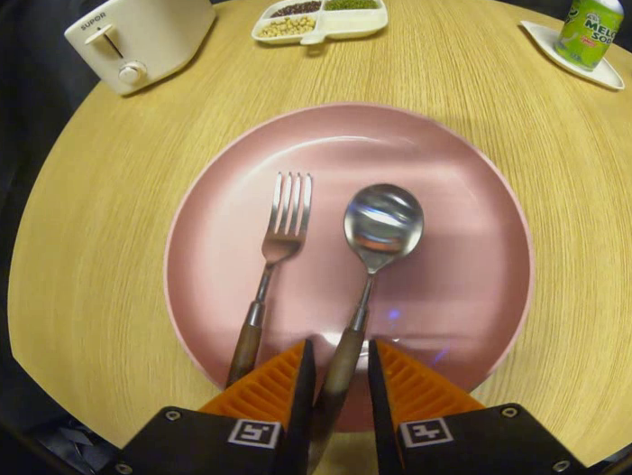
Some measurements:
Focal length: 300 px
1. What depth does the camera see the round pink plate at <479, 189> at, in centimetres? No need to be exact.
16 cm
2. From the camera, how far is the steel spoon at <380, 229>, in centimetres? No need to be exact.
16 cm
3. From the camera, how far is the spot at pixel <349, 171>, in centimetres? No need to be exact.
19 cm
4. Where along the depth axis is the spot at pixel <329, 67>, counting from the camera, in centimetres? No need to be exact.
24 cm
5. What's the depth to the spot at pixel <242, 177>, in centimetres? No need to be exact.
19 cm
